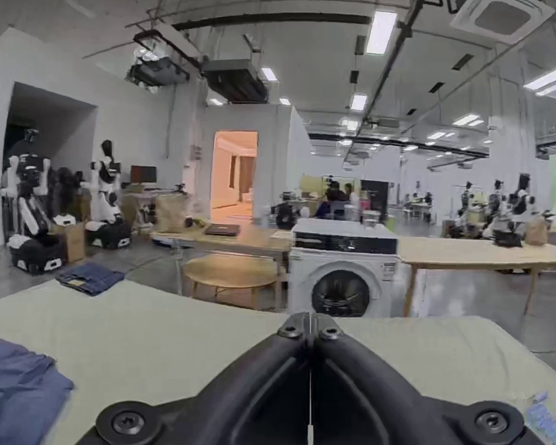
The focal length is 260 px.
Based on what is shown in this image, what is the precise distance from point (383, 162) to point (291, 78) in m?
4.386

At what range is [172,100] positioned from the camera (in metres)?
5.761

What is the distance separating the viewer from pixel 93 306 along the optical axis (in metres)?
0.842

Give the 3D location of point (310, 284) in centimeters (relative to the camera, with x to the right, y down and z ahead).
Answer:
(17.6, 34.5, 142.7)

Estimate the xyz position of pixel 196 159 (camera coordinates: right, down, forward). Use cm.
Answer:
(-210.5, -156.1, 639.7)

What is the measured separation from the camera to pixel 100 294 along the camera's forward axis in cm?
94.8

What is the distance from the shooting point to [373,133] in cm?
755.3

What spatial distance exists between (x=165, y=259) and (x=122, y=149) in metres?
3.004

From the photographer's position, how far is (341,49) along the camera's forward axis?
630.3cm

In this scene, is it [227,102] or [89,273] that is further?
[227,102]

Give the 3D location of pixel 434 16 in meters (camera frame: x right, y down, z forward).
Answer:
(3.370, -4.552, 3.851)

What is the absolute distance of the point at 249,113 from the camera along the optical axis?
6236 mm

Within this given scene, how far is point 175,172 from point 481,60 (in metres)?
8.842

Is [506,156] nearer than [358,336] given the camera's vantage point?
No

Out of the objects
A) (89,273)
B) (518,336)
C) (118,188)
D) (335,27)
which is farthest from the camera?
(335,27)

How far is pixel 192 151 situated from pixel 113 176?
3.030 meters

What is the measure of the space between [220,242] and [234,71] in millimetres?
4527

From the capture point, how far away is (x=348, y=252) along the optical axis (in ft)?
4.446

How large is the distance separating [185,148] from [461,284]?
6142 millimetres

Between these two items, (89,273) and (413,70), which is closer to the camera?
(89,273)

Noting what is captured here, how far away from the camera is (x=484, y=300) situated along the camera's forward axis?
7.361ft

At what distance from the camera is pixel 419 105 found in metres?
7.606

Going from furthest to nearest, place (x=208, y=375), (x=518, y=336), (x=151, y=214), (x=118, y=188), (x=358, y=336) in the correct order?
(x=151, y=214)
(x=118, y=188)
(x=518, y=336)
(x=358, y=336)
(x=208, y=375)
